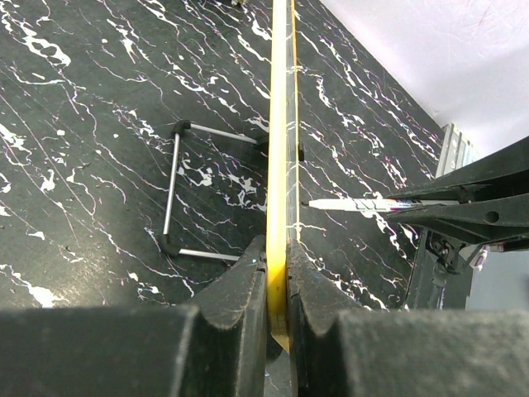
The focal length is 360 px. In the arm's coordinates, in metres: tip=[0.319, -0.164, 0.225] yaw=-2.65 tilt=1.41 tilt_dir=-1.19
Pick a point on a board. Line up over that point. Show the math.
Board: at (282, 186)
Spot straight below the gripper: (142, 321)
Offset right in the image ≈ -0.014 m, after correcting for the viewing angle (in raw pixels, the point is right of the landing spot)
Offset up in the image ≈ 0.011 m
Image right, in the arm's axes = (cos(yaw), sin(yaw)) = (cos(-2.65), sin(-2.65)) = (-0.882, -0.472)
Image up, in the arm's axes = (-sin(yaw), cos(yaw)) = (0.472, -0.882)
Move = offset right · image right + offset up · image up = -0.014 · (-0.882, -0.472) + 0.011 · (0.472, -0.882) = (0.018, -0.003) m
Target = tip + move = (0.319, -0.164) + (0.018, -0.003) = (0.337, -0.167) m
Length of the move = √(0.018² + (-0.003)²) = 0.018 m
Lined up already (within 0.02 m)? 0.018 < 0.02, so yes
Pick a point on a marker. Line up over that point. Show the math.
Marker: at (331, 204)
Spot straight below the gripper: (142, 321)
Offset right in the image ≈ 0.096 m
Offset up in the image ≈ 0.079 m
Image right, in the arm's axes = (cos(yaw), sin(yaw)) = (cos(-2.65), sin(-2.65)) = (-0.882, -0.472)
Image up, in the arm's axes = (-sin(yaw), cos(yaw)) = (0.472, -0.882)
Move = offset right · image right + offset up · image up = 0.096 · (-0.882, -0.472) + 0.079 · (0.472, -0.882) = (-0.047, -0.115) m
Target = tip + move = (0.319, -0.164) + (-0.047, -0.115) = (0.272, -0.279) m
Length of the move = √((-0.047)² + (-0.115)²) = 0.124 m
Lined up already (within 0.02 m)? 0.124 ≥ 0.02, so no
